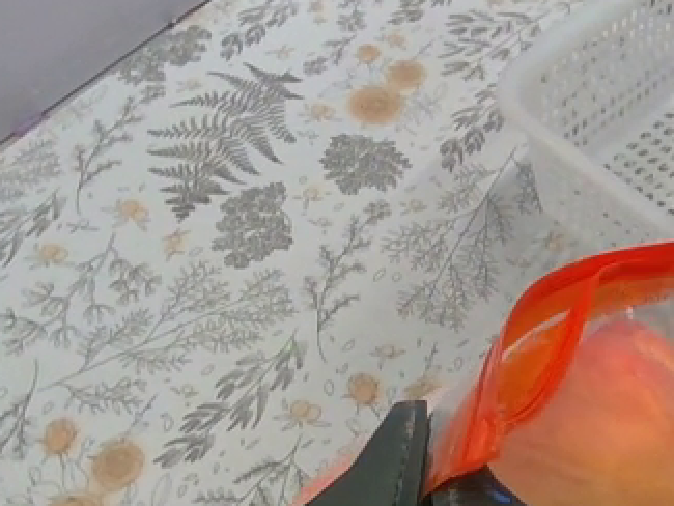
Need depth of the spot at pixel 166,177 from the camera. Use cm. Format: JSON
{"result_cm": 58.6}
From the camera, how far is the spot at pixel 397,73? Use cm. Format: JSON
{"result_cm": 64.2}
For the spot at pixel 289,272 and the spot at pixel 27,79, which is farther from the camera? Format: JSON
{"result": "spot at pixel 27,79"}
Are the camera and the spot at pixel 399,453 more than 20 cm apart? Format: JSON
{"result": false}
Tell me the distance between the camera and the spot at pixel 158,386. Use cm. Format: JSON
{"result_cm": 48.7}
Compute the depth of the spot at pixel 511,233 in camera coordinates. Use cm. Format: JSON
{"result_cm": 54.3}
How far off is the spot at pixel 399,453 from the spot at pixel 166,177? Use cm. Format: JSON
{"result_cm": 49.5}
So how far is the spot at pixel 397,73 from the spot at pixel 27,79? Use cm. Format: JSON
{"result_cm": 26.7}
